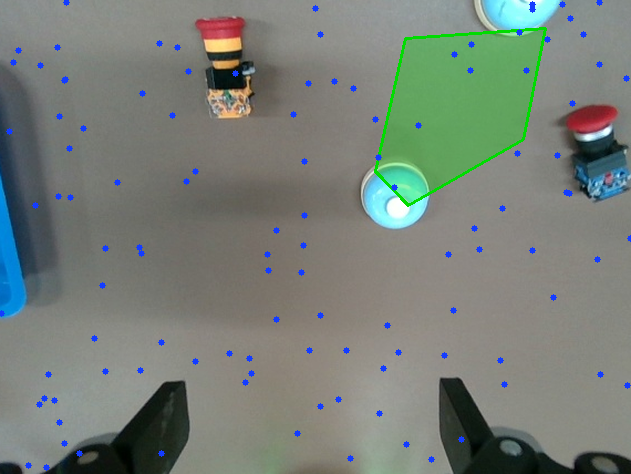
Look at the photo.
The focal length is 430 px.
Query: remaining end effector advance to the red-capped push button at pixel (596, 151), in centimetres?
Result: About 21.2 cm.
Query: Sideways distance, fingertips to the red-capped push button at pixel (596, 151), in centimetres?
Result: It comes to 23.1 cm to the right.
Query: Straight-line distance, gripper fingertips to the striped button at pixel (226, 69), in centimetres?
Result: About 27.5 cm from the striped button at pixel (226, 69).
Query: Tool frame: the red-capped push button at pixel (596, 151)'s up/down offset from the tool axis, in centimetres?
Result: Roughly 10.4 cm up.
